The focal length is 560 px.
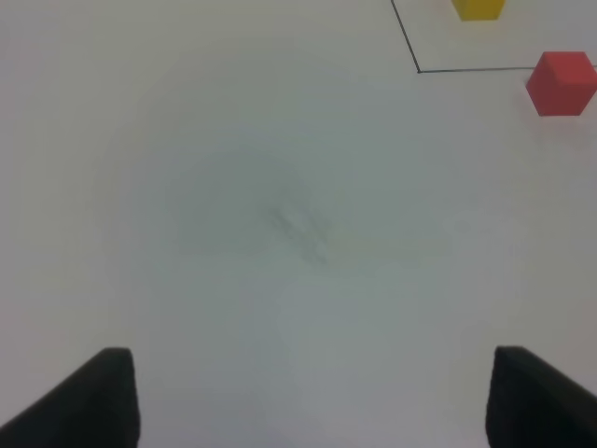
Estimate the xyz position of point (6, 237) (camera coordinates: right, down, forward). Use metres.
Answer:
(-0.177, 0.006, 0.342)

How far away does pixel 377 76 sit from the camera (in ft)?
1.507

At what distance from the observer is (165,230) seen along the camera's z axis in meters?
0.356

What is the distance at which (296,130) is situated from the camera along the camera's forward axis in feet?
1.365

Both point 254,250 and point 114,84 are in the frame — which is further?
point 114,84

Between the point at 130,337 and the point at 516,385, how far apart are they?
9.75 inches

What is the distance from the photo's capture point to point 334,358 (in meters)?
0.318

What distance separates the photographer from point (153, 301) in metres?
0.327

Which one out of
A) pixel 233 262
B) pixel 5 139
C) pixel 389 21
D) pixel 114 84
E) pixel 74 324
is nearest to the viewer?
pixel 74 324

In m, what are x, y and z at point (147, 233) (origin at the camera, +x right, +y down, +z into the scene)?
(-0.097, 0.004, 0.353)

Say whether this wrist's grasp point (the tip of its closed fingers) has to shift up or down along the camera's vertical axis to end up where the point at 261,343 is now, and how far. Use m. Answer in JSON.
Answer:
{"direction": "down", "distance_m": 0.035}

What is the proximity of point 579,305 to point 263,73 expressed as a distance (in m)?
0.281

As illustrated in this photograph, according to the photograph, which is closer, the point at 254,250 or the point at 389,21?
the point at 254,250

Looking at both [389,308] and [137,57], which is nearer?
[389,308]

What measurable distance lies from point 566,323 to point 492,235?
0.070 meters

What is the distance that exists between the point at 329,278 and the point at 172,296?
0.095m

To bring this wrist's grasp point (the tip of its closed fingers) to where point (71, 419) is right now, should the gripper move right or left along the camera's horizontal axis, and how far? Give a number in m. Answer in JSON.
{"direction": "left", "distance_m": 0.040}

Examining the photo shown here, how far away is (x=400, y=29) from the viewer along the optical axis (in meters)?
0.497

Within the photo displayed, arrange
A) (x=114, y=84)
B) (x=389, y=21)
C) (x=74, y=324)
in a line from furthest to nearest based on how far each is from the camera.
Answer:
(x=389, y=21), (x=114, y=84), (x=74, y=324)

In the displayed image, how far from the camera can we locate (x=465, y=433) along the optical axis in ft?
0.990

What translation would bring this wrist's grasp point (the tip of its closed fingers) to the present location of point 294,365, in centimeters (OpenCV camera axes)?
(-0.9, 4.6, 19.0)

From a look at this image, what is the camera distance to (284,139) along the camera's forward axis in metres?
0.410

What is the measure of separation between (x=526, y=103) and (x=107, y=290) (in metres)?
0.348

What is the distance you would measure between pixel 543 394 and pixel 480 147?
0.350m

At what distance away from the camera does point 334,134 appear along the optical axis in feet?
1.370

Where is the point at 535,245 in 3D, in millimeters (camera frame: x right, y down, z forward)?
(154, 12, 378)

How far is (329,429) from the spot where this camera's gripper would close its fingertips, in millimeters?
188
